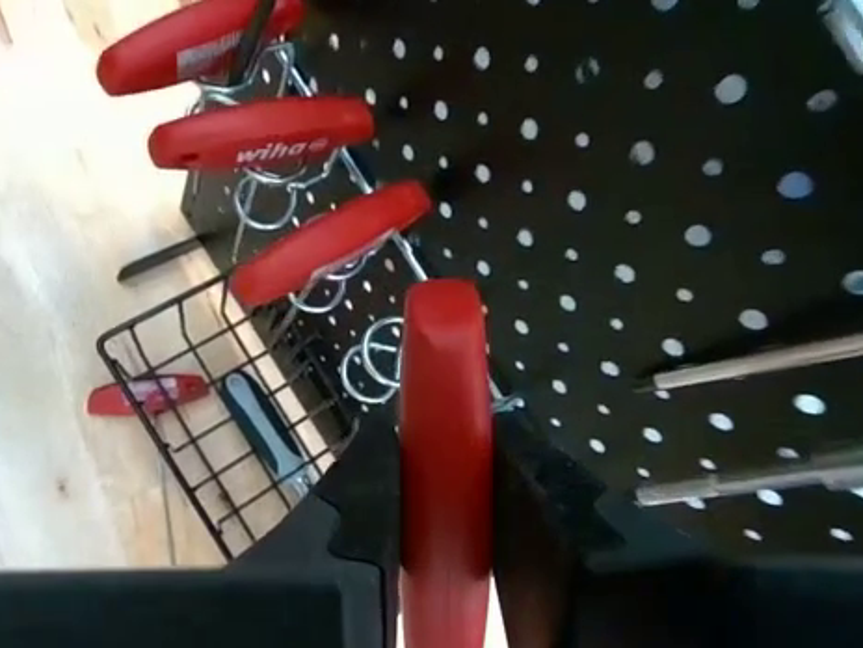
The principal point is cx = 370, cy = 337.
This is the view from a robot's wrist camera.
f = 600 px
position of the red T-handle hex key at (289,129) wrt camera, x right, y down, z forward, units centimeters? -3.0, -6.7, 19.4
